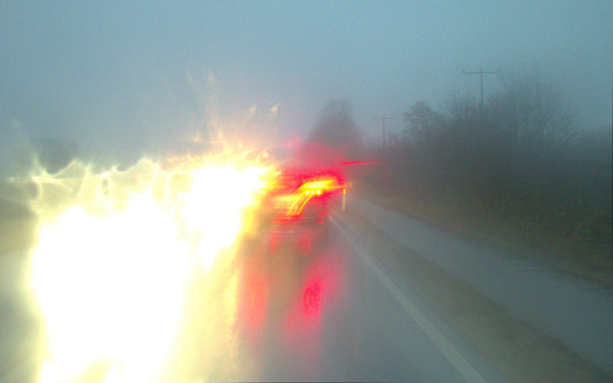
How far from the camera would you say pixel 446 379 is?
8.26 meters

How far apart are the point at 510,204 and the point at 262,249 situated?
14102mm

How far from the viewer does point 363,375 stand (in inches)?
315

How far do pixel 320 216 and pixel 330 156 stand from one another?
3.86 feet

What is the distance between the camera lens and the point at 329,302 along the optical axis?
21.2 meters

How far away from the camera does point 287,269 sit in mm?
21279

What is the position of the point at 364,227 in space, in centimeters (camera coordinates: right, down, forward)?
(115, 76, 2106)

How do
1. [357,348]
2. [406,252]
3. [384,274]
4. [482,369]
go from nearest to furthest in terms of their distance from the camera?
[482,369] → [357,348] → [384,274] → [406,252]

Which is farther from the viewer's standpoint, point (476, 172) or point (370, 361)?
point (476, 172)

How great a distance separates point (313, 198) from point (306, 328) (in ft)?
8.23

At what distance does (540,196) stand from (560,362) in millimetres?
19148

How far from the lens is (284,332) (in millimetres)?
21009

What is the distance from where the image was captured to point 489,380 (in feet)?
26.2

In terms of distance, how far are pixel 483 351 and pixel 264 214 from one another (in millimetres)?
12531

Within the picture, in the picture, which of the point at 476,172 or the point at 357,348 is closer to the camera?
the point at 357,348

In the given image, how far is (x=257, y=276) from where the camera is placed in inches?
832

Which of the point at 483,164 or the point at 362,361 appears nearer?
the point at 362,361

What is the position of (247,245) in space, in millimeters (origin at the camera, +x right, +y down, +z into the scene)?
(-1091, 1114, 21083)

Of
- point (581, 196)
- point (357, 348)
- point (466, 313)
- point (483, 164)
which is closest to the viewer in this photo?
point (357, 348)

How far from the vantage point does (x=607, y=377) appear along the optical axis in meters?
8.89

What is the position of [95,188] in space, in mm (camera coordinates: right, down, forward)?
(-4784, 28, 25021)

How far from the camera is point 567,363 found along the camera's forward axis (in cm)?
970

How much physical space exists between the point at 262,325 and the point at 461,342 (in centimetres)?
1152
